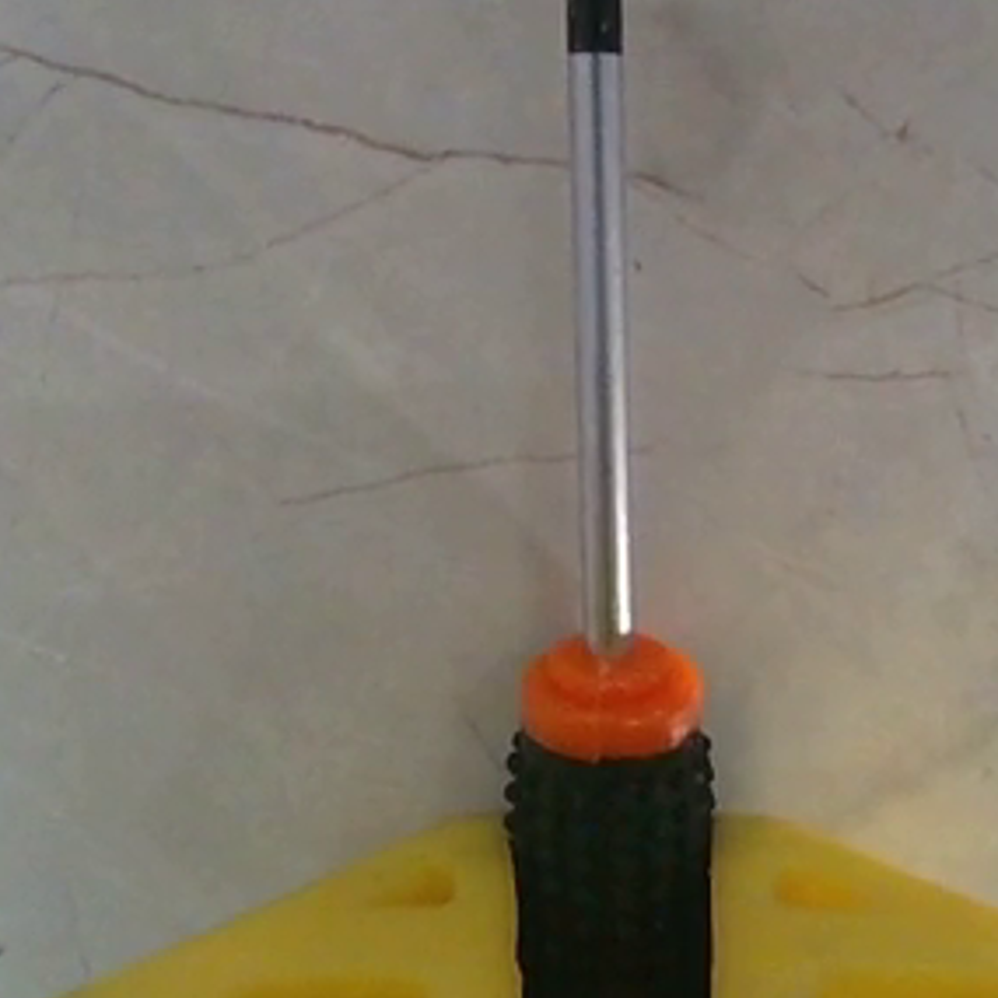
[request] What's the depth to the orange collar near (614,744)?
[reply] Around 8.2 cm.
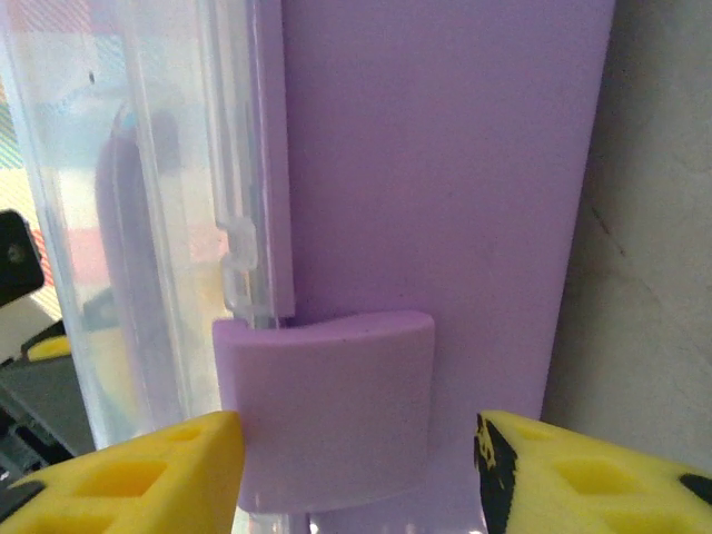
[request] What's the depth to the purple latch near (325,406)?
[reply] Around 9.0 cm.
